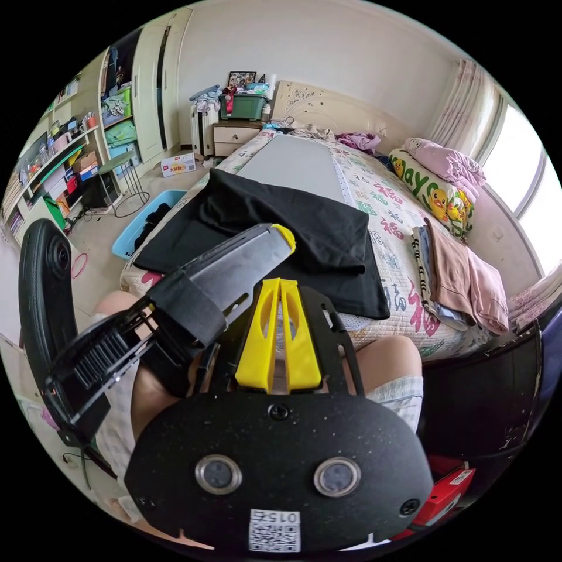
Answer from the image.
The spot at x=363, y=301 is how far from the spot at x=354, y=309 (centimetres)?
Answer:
Close to 5 cm.
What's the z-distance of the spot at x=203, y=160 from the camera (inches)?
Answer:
74 in.
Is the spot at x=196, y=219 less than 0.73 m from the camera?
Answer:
Yes.
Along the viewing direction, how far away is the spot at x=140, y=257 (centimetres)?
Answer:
Estimated at 40 cm.
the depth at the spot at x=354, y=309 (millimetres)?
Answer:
Close to 477 mm.
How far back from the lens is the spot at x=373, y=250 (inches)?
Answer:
Maybe 26 in.
